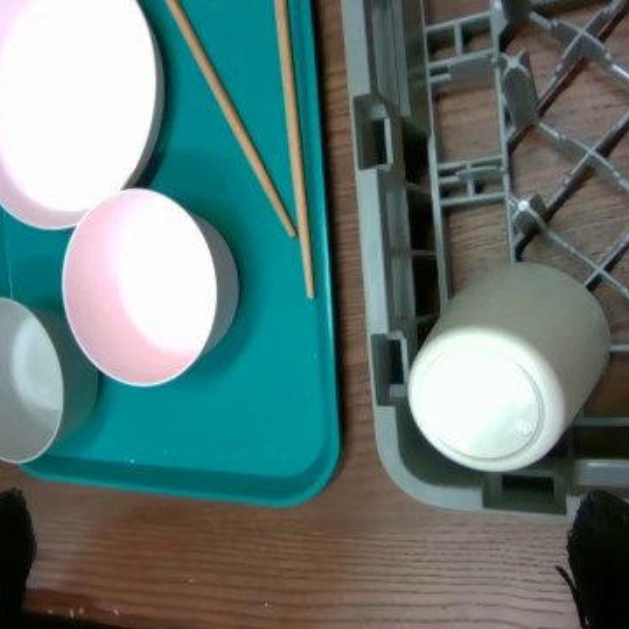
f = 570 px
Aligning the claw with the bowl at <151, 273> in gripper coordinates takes 10 centimeters left and 6 centimeters down.
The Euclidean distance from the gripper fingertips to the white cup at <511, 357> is 12 centimeters.
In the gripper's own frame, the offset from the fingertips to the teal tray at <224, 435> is 5 centimeters left, 16 centimeters down and 24 centimeters forward.
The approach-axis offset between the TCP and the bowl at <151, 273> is 29 centimeters.
